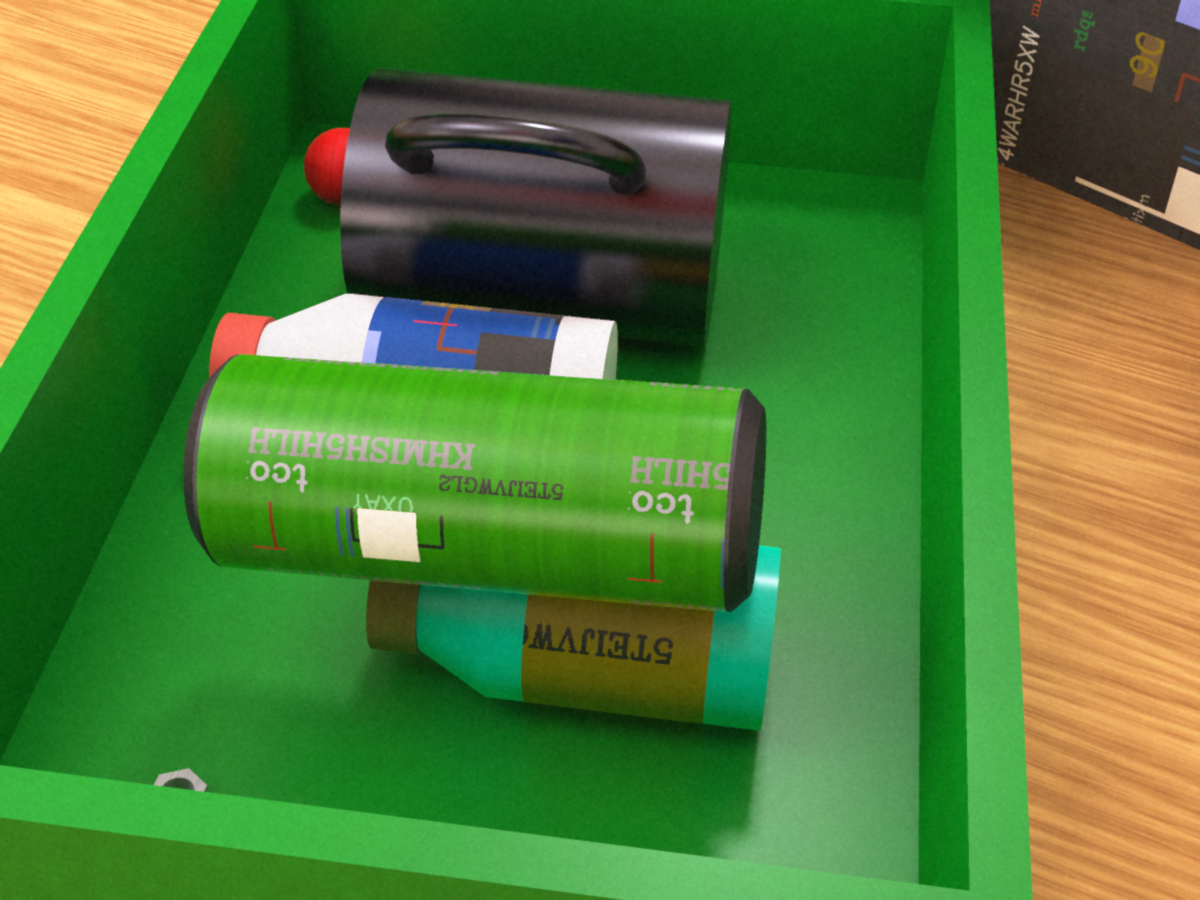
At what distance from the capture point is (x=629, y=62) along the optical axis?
2.091ft

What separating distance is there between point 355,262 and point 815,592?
0.572ft

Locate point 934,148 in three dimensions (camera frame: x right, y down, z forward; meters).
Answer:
(0.118, -0.106, 0.620)

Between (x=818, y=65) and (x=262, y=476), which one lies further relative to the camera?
(x=818, y=65)

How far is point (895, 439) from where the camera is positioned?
1.804 feet

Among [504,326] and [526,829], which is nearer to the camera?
[526,829]

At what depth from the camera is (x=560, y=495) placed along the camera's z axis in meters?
0.40

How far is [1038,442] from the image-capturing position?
1.820 feet

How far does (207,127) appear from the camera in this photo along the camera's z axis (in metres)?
0.56

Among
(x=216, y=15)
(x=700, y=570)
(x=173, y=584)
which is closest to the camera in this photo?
(x=700, y=570)

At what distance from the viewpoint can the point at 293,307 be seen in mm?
591

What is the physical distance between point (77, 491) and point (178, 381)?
82mm

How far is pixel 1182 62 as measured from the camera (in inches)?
23.46

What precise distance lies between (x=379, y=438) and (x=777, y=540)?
0.15m

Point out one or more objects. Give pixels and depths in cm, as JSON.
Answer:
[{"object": "mug", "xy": [533, 208], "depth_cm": 53.0}]

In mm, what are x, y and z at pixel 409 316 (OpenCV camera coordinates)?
(-55, -39, 511)

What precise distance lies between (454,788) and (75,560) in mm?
129

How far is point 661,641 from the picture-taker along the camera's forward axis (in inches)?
17.17
